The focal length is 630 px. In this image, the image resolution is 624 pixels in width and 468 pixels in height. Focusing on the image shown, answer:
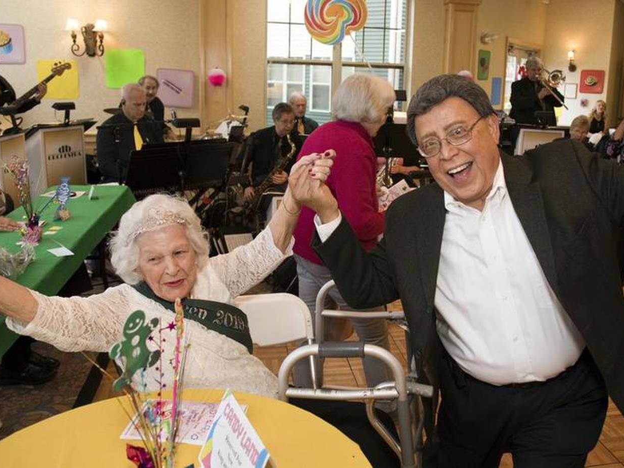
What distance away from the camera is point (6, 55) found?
7.56m

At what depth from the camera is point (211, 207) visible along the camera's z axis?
17.7 ft

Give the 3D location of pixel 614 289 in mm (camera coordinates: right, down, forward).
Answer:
(776, 142, 1615)

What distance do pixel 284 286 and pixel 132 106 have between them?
2.03 meters

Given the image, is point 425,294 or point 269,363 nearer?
point 425,294

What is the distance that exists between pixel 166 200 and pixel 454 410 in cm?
110

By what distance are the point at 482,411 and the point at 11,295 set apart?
4.33ft

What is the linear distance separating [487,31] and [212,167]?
744cm

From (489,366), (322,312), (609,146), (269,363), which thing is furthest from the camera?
(609,146)

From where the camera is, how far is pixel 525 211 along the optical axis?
1.63 metres

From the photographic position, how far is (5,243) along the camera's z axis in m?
2.81

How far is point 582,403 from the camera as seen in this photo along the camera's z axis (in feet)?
5.66

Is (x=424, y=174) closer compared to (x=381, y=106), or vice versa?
(x=381, y=106)

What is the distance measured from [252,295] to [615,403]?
3.73 ft

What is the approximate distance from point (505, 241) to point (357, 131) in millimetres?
1053

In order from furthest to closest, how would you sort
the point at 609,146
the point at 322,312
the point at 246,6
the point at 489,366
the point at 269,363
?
the point at 246,6 → the point at 609,146 → the point at 269,363 → the point at 322,312 → the point at 489,366

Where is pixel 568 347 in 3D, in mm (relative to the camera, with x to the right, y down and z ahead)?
(682, 302, 1672)

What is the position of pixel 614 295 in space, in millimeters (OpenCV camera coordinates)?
(774, 157, 1612)

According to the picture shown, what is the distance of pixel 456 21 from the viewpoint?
9861 millimetres

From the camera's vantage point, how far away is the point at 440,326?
6.07 feet

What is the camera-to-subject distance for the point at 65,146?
14.8ft

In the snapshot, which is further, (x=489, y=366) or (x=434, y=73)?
(x=434, y=73)

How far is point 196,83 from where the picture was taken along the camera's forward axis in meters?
8.35
